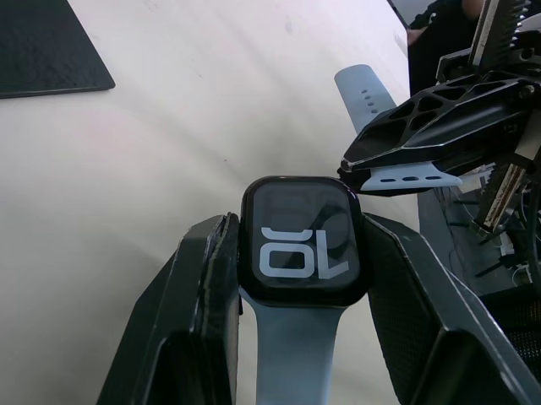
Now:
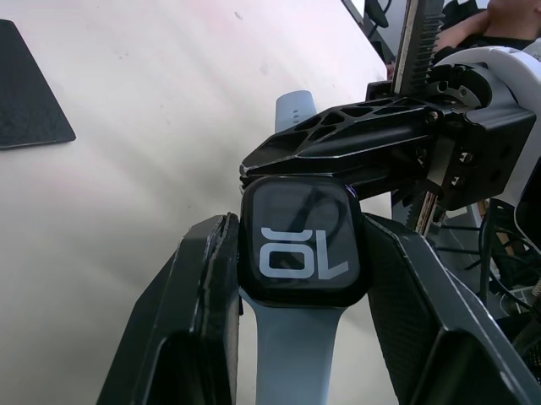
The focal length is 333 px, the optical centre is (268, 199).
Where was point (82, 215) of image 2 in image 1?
[180, 201]
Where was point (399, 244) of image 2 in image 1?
on the gripper
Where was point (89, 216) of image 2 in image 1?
[185, 201]
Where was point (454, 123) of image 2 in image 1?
out of view
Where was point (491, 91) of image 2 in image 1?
out of view
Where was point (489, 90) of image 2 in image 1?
out of view
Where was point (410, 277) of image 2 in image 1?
on the gripper
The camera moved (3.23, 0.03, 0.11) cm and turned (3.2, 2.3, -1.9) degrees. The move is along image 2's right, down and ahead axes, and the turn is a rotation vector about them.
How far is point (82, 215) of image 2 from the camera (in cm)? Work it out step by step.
In image 1: (180, 201)
Lens distortion: small
Without the rotation = (180, 201) rotated by (-3.2, -2.3, 1.9) degrees = (165, 217)
Shift in x = 165 - 82 = 83 px
Pixels from centre = 165 - 268 = -103 px
Depth = (focal length * move right - pixels from centre * move ahead) / shift = (333 * 3.23 - (-103) * 0.11) / 83 = (1075.59 - (-11.33)) / 83 = 1086.92 / 83 = 13.1 cm
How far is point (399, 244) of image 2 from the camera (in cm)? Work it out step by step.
In image 1: it moves with the camera, so can't triangulate
Estimated depth ≈ 7.4 cm
